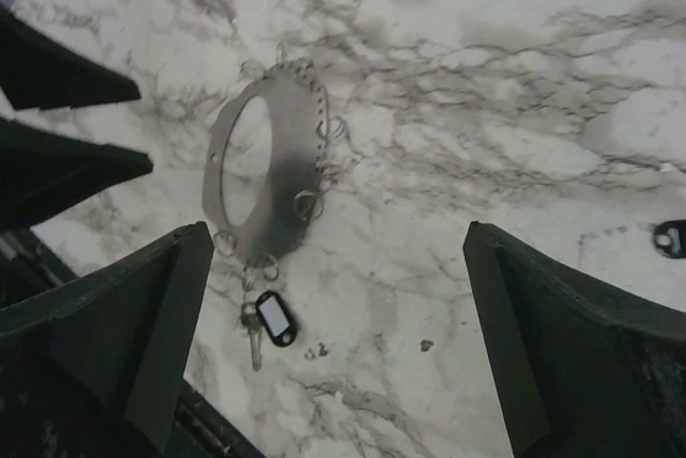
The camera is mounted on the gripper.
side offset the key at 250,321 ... 77 mm left.
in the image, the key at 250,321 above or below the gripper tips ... Below.
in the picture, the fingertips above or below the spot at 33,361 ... Above.
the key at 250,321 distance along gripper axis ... 76 mm.
